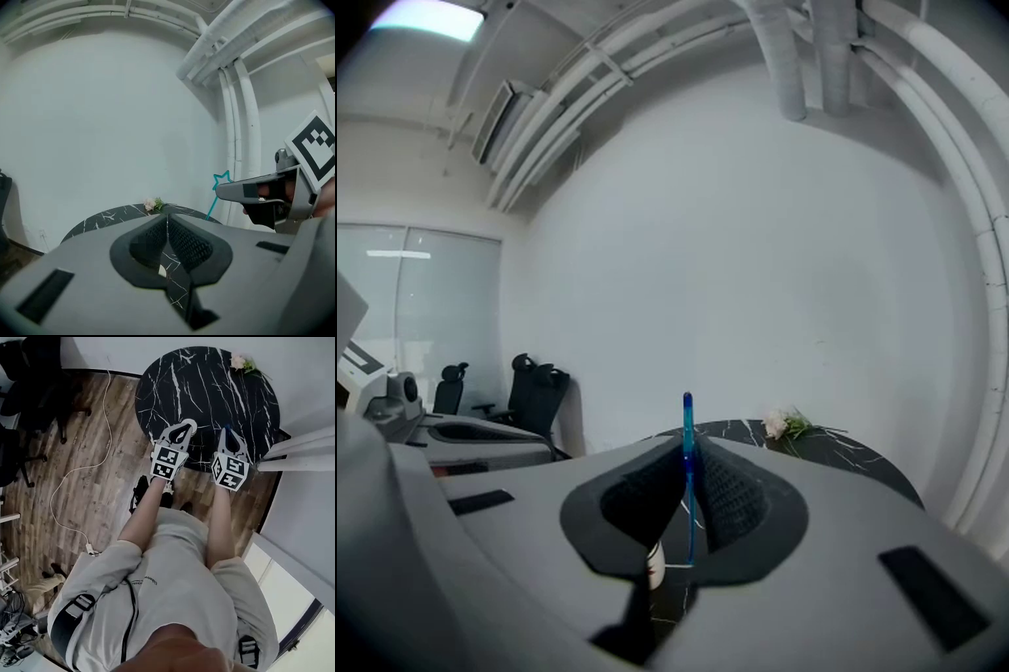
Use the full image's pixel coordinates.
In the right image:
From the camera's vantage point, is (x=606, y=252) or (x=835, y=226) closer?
(x=835, y=226)

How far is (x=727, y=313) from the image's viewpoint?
2.585ft

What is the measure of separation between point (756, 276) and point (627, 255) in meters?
0.720

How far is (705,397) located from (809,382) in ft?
1.444

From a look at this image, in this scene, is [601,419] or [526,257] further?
[526,257]

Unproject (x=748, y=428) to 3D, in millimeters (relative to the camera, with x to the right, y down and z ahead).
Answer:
(280, 350, 676)

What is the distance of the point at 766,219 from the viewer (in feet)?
2.228

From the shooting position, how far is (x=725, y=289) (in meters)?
0.787

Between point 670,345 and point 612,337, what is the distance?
1.371 feet

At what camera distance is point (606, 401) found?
1.225 m

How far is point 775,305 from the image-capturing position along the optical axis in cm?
68.3

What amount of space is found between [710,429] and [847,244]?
866 mm

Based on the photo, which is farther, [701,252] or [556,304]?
[556,304]

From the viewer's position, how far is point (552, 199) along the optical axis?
168.2cm

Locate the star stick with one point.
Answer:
(688, 451)

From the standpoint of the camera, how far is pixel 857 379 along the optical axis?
1.735ft

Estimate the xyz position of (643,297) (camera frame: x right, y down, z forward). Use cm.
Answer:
(-15.4, -20.0, 102.4)

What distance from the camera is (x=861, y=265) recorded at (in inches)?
19.97
